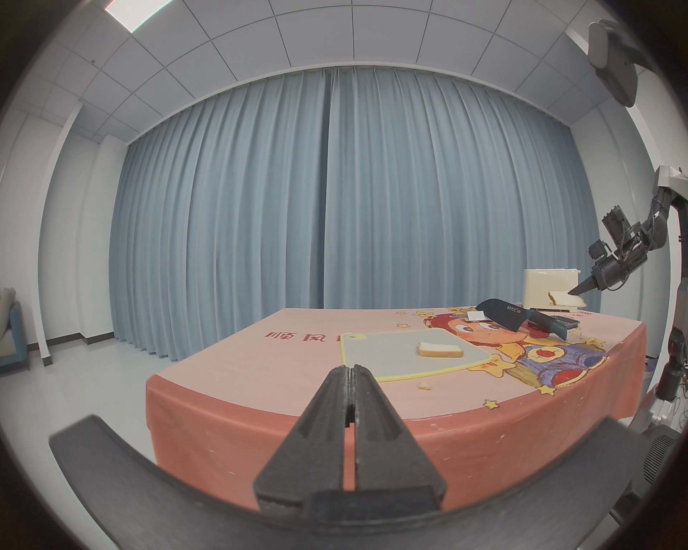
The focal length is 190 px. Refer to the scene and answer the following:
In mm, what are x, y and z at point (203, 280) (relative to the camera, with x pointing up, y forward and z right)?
(-49, 1304, -1145)

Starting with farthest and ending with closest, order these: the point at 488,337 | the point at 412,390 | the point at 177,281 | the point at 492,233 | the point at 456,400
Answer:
the point at 177,281 → the point at 492,233 → the point at 488,337 → the point at 412,390 → the point at 456,400

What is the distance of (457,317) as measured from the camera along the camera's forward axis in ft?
1.720

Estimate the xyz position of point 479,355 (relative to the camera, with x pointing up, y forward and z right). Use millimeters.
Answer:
(-141, 262, 237)

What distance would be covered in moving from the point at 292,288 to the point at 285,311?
578 millimetres

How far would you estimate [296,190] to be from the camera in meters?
1.235

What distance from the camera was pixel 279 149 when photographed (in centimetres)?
126.2

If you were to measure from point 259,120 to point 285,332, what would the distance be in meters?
1.838

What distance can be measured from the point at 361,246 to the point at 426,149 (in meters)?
0.912

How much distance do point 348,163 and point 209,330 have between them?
1719 mm

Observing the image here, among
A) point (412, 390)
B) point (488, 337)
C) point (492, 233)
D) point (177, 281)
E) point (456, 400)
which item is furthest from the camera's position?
point (177, 281)

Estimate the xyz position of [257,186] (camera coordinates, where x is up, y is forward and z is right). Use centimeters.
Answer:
(68.2, 126.8, -65.4)

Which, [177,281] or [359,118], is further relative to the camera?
[177,281]

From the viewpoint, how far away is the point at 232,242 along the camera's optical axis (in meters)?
1.300

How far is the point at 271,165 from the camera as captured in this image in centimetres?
125.7

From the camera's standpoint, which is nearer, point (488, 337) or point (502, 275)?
point (488, 337)

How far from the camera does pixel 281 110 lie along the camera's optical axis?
1255 millimetres

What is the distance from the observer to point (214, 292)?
4.206ft

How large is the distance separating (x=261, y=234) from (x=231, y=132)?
1.082 m

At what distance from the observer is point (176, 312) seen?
4.356 feet

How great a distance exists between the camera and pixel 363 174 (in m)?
1.199

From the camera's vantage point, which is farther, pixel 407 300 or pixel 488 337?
pixel 407 300

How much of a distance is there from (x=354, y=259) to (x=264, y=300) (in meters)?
0.706
